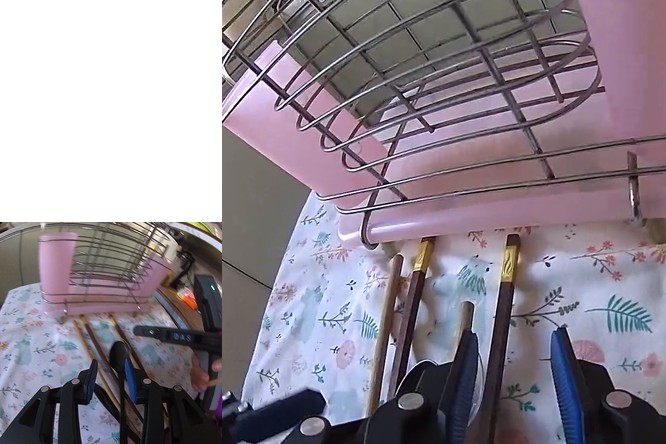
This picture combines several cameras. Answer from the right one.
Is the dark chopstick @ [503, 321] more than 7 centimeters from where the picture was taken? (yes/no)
yes
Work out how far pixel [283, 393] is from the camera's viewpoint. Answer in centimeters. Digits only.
23.7
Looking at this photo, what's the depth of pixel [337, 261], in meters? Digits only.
0.287
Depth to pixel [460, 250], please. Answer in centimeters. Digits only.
21.2
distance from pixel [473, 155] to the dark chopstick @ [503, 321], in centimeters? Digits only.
9.5
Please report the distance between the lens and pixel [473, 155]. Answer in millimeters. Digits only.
191
